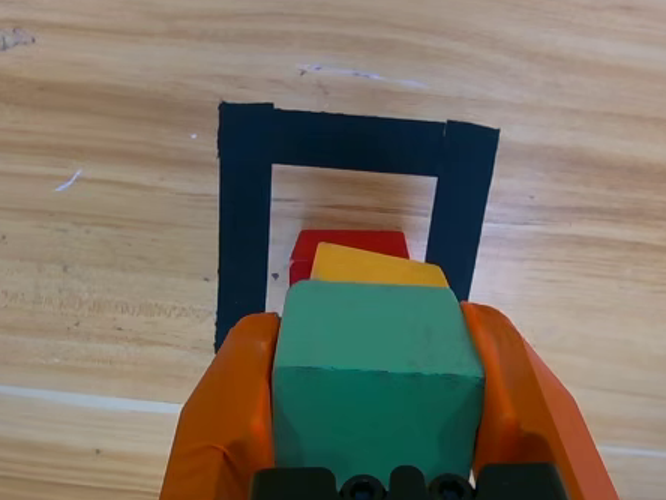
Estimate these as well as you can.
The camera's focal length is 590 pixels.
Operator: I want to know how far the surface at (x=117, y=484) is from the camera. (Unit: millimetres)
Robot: About 272 mm.
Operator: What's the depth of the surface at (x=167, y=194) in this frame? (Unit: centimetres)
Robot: About 23.0 cm from the camera.
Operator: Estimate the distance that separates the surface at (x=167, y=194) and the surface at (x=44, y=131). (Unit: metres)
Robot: approx 0.051 m
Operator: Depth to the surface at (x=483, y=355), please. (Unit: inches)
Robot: Roughly 4.5 in.
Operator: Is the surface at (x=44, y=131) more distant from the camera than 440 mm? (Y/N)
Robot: N
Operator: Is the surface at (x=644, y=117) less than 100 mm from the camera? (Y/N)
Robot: N
